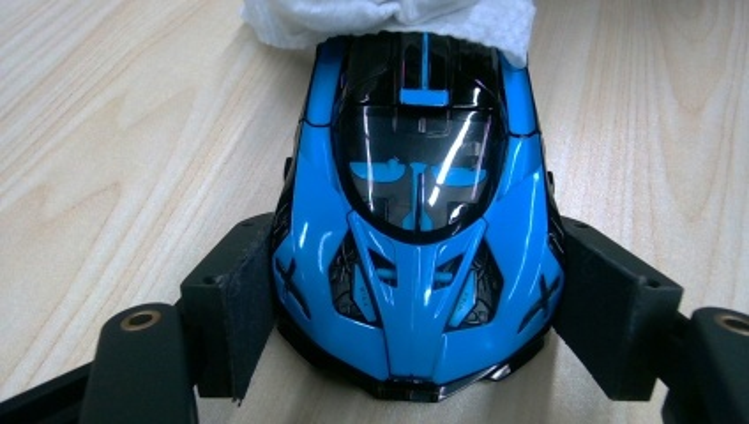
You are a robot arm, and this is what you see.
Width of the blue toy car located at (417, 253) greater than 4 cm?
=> Yes
